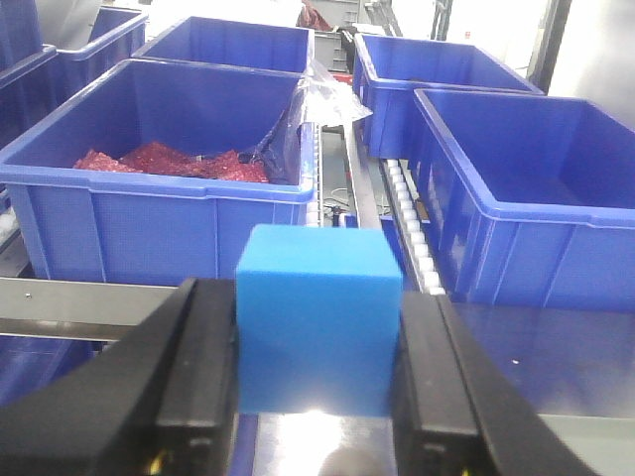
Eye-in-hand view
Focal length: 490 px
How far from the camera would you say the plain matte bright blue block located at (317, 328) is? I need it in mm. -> 101mm, roughly.
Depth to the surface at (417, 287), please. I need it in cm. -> I'd say 71.0cm.
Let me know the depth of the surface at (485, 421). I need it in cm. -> Looks like 7.6cm.
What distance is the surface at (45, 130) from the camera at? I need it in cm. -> It's roughly 61.4cm from the lens.
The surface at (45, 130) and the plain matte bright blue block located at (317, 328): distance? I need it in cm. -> About 62.3cm, straight-line.
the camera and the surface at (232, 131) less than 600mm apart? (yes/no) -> No
